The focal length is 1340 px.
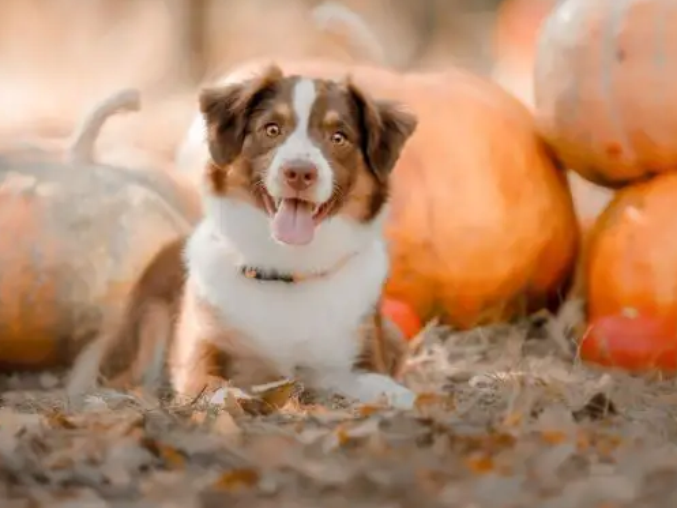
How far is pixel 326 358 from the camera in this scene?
396 cm

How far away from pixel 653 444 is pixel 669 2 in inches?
92.8

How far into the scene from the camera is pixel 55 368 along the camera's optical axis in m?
4.78

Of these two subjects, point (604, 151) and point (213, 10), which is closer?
point (604, 151)

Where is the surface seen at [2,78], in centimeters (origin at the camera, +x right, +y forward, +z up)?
(-429, 1692, 224)

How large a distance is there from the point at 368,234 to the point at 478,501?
1716 mm

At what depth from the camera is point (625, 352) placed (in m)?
4.49

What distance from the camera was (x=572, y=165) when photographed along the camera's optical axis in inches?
203

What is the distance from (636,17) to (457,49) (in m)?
15.8

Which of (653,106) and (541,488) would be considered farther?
(653,106)

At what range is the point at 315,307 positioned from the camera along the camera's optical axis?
156 inches

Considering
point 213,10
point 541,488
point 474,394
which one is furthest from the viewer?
point 213,10

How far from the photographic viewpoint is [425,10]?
70.7 ft

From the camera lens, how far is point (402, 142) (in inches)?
160

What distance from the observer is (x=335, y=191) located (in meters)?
3.89

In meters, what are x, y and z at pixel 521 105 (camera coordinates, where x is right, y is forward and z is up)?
(0.74, 5.41, 0.60)

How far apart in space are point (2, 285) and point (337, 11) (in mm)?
1785

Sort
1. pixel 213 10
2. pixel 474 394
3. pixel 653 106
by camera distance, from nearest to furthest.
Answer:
1. pixel 474 394
2. pixel 653 106
3. pixel 213 10

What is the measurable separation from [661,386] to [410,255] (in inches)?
48.1

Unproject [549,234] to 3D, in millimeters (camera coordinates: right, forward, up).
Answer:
(814, 5174, 74)

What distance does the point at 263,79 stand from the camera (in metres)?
3.97

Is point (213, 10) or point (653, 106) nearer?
point (653, 106)

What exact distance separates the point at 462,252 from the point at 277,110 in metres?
1.36
